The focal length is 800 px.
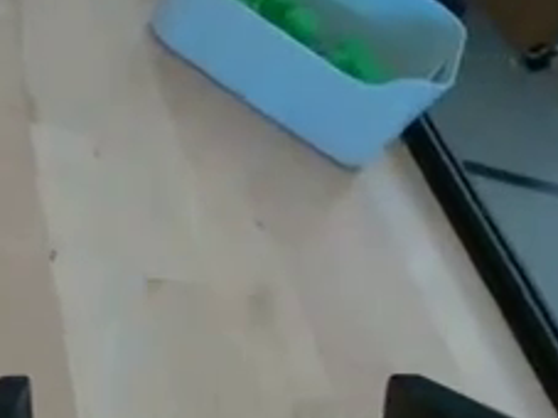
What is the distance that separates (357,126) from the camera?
0.52 meters

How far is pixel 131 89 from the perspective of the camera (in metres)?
0.48

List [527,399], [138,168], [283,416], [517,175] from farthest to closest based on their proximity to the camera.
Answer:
[517,175]
[527,399]
[138,168]
[283,416]

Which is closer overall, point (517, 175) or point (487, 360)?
point (487, 360)

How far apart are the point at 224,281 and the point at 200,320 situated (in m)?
0.03

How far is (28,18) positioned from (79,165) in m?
0.13

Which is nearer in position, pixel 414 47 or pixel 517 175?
pixel 414 47

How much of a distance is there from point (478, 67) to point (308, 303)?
3.09m

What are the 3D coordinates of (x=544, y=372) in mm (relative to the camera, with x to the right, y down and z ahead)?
(151, 96, 491)

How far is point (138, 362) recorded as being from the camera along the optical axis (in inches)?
13.25

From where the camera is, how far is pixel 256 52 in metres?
0.51

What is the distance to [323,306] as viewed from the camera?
432 millimetres

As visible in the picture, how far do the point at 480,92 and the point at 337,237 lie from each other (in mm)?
2840

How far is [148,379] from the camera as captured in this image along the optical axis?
333mm

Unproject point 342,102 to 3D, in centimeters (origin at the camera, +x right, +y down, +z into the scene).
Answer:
(3.6, -6.5, 51.1)

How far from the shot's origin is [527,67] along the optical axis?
12.033 feet

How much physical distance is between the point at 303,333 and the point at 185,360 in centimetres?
7.8

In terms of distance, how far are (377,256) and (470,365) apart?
0.265 ft

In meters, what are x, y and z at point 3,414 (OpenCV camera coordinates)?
(-0.031, 0.023, 0.084)

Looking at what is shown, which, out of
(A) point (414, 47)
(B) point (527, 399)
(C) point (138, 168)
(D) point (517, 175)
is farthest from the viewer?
(D) point (517, 175)

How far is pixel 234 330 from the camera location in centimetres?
38.4

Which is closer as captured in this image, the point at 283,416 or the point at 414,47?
the point at 283,416

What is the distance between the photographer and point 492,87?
331.1 cm
